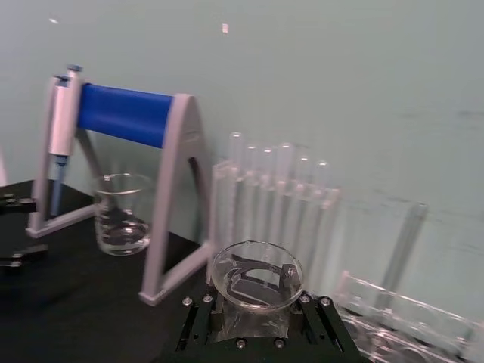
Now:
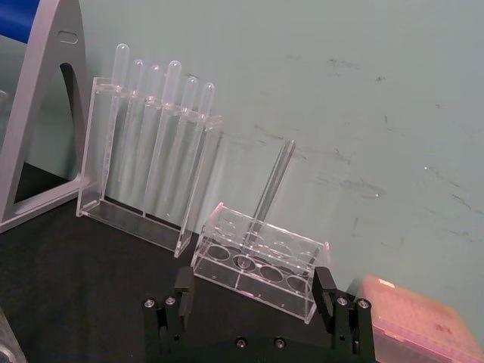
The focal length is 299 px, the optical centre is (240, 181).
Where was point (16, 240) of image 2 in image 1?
[164, 314]
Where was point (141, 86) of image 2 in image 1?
[256, 167]
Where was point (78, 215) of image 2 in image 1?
[207, 282]
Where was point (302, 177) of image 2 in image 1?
[440, 244]
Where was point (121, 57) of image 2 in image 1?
[235, 144]
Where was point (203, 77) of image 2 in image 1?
[314, 147]
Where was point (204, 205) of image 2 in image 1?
[326, 270]
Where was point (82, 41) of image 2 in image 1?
[202, 134]
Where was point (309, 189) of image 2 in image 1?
[452, 257]
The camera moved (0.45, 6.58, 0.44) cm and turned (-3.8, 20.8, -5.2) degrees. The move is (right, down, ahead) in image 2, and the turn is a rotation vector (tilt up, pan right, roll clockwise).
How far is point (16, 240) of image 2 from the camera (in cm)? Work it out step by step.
Same point in image 1: (164, 314)
Lens distortion: small
Without the rotation = (164, 314) rotated by (3.8, -20.8, 5.2) degrees = (21, 299)
Parallax in y = 299 − 240 = 59 px
Pixels from centre = 299 − 181 = 118 px
Depth = (focal length × move down − pixels from centre × move ahead) ÷ parallax = (299 × 6.58 − 118 × 0.44) ÷ 59 = (1967.42 − 51.92) ÷ 59 = 1915.5 ÷ 59 = 32.5 cm
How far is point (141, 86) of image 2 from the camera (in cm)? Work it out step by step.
Same point in image 1: (256, 167)
Lens distortion: small
Without the rotation = (256, 167) rotated by (3.8, -20.8, 5.2) degrees = (147, 142)
Parallax in y = 142 − 86 = 56 px
Pixels from centre = 142 − 181 = -39 px
Depth = (focal length × move down − pixels from centre × move ahead) ÷ parallax = (299 × 6.58 − (-39) × 0.44) ÷ 56 = (1967.42 − (-17.16)) ÷ 56 = 1984.58 ÷ 56 = 35.4 cm
